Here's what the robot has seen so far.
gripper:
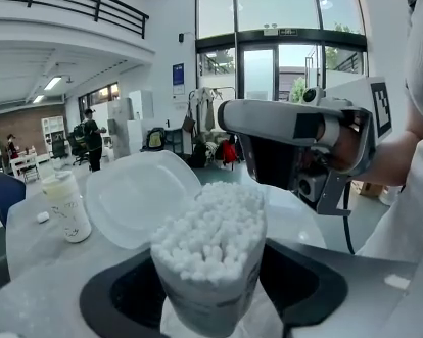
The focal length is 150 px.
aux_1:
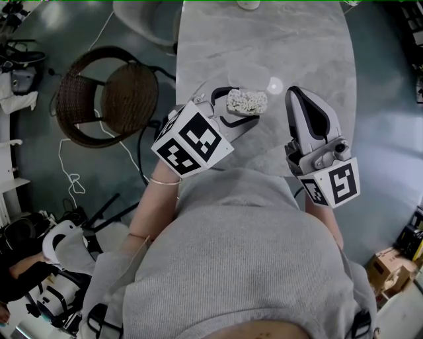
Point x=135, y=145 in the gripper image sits 3.4 m from the camera.
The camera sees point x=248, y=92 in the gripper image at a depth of 2.9 m.
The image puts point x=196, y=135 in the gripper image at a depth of 3.4 m.
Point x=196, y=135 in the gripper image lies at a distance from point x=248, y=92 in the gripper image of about 1.4 m.
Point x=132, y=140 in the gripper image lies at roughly 3.4 m from the camera.
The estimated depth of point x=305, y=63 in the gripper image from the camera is 2.4 m.
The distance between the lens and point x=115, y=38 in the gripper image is 2.1 m.
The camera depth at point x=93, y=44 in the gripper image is 1.8 m.
